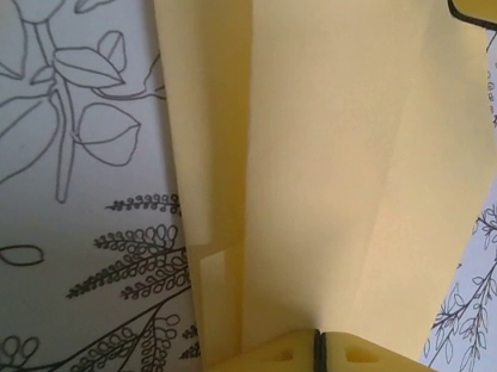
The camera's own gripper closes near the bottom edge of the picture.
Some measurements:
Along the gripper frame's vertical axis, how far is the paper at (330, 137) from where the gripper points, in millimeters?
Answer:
Up 40 mm.
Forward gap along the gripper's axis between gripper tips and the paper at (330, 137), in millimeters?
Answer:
18 mm.
